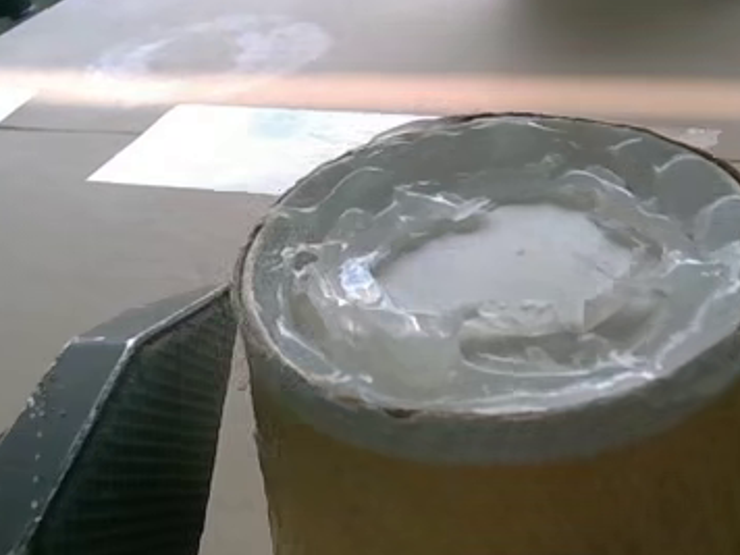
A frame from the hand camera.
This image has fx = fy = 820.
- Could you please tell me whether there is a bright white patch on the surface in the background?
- Yes, there is.
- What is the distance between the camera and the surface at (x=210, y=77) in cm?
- 37.7 centimeters
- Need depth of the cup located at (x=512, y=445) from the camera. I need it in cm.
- 6.7 centimeters
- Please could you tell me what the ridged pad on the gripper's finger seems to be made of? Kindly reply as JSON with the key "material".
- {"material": "dark rubber or plastic"}
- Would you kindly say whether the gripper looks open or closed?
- The gripper looks open, with its visible finger beside the round object.
